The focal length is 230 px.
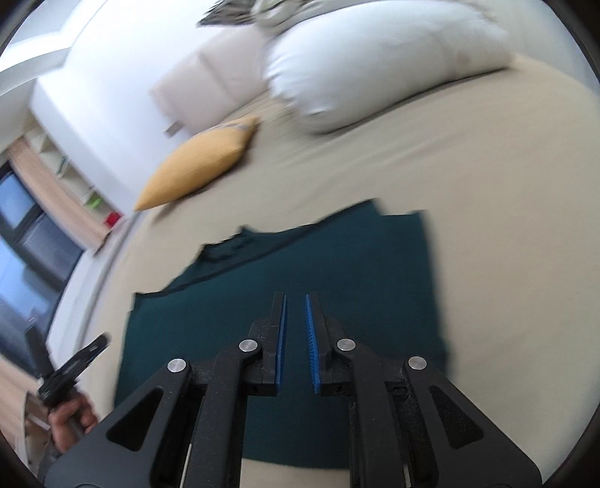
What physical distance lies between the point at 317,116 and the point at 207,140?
1.227ft

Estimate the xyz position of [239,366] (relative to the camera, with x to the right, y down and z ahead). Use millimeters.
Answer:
(-20, 41, 68)

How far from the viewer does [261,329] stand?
0.093 m

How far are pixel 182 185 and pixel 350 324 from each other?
53.2cm

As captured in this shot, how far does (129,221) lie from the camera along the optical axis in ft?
5.129

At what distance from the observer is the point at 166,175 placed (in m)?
0.508

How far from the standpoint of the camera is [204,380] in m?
0.064

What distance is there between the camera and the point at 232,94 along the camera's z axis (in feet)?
4.300

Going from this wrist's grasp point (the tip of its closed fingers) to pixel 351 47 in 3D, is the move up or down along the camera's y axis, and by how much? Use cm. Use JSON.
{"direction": "up", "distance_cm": 31.7}

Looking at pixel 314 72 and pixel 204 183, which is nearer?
pixel 314 72

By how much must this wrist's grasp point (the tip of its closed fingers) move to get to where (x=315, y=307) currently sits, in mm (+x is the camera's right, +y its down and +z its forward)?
(7, -7, -22)

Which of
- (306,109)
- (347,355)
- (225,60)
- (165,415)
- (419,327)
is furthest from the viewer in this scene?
(225,60)

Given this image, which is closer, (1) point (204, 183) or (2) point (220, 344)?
(2) point (220, 344)

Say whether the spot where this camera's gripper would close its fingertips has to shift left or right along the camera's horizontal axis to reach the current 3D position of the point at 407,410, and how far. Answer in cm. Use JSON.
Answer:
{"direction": "right", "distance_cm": 3.3}

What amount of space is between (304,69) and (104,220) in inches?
103.67

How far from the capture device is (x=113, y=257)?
1.300 meters

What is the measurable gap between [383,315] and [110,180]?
228.2cm

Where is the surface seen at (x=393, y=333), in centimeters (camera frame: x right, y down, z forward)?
(6.6, 6.2, 14.4)

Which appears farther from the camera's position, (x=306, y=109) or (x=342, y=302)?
(x=306, y=109)

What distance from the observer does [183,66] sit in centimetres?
113.6

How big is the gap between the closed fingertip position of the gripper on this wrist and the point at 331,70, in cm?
32.0

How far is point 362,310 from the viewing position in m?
0.166

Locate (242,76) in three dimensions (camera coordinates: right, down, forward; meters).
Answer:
(-0.369, -1.106, 1.211)

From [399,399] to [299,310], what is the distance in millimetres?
137

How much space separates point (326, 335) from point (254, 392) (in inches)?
1.40

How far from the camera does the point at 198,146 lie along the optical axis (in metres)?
0.530

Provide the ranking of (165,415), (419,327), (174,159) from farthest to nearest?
1. (174,159)
2. (419,327)
3. (165,415)
